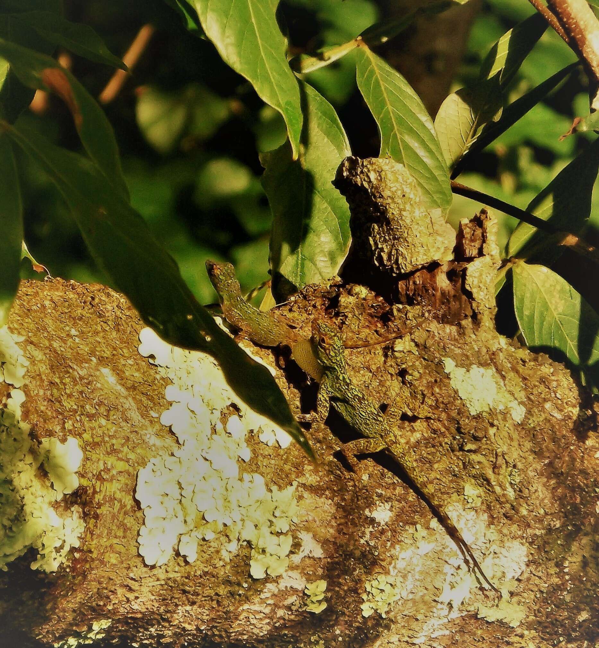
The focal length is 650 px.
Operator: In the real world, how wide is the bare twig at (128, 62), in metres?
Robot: 0.006 m
